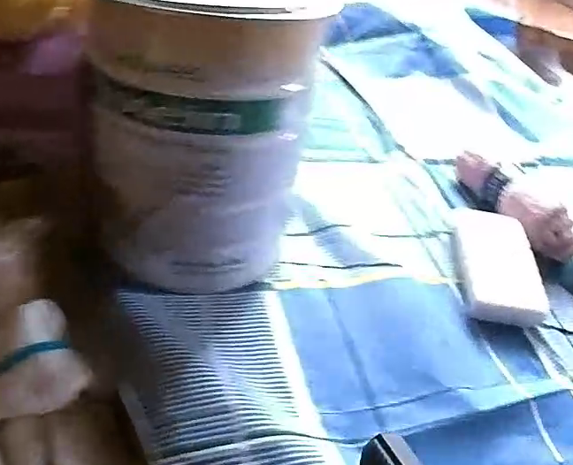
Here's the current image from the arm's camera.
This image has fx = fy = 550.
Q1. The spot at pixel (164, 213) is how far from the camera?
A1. approximately 0.274 metres

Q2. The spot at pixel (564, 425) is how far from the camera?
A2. approximately 0.274 metres

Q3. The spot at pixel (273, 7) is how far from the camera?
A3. approximately 0.229 metres

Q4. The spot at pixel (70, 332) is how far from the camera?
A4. approximately 0.213 metres

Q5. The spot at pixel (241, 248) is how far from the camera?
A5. approximately 0.301 metres

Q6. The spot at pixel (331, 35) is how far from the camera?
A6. approximately 0.656 metres

